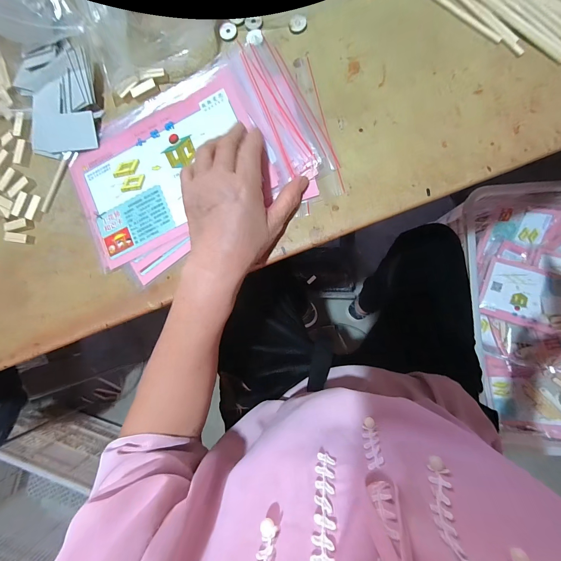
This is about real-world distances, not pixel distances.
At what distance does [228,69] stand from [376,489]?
1.342 feet

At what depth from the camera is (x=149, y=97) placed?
0.32 meters

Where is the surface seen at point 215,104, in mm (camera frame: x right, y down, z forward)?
(-72, -194, 306)

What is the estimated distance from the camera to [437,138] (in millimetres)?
273

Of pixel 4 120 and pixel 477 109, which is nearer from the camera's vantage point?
pixel 477 109

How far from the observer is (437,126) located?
10.79 inches

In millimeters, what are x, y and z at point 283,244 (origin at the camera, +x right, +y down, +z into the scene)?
(3, -36, 283)

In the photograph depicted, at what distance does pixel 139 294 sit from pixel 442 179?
0.34 m

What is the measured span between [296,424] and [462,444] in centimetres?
15.3

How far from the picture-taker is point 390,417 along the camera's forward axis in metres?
0.27

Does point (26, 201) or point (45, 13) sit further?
point (26, 201)

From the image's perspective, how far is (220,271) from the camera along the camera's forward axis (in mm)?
247

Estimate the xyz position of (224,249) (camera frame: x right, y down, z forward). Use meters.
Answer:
(-0.050, -0.027, 0.247)

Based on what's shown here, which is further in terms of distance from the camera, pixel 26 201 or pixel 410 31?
pixel 26 201

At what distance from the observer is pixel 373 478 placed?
0.20 metres

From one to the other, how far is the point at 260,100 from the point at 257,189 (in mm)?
114

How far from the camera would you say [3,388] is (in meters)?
0.61

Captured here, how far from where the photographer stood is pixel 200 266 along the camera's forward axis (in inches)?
9.75

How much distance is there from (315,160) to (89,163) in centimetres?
26.2

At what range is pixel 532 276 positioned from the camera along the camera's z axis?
653mm

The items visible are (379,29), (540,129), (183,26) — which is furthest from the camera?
(183,26)

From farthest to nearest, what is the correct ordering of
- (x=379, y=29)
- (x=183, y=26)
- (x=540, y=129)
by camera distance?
1. (x=183, y=26)
2. (x=379, y=29)
3. (x=540, y=129)

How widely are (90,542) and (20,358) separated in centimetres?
23.5
